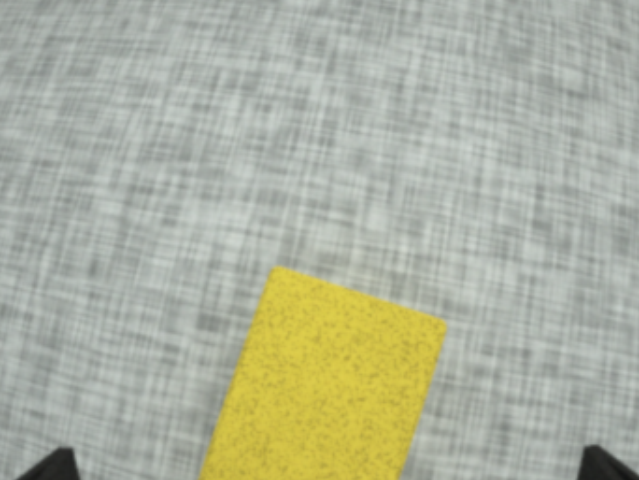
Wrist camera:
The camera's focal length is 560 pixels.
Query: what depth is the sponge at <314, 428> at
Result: From where the picture was taken, the sponge at <314, 428> is about 191 millimeters away.
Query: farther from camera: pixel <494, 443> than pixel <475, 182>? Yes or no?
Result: no
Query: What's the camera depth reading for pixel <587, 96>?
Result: The distance from the camera to pixel <587, 96> is 261 millimeters.
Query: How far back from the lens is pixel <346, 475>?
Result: The distance between the camera and pixel <346, 475> comes out to 186 millimeters.
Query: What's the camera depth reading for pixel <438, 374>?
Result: The distance between the camera and pixel <438, 374> comes out to 225 millimeters.
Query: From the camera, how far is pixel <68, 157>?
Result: Pixel <68, 157> has a depth from the camera of 257 millimeters.
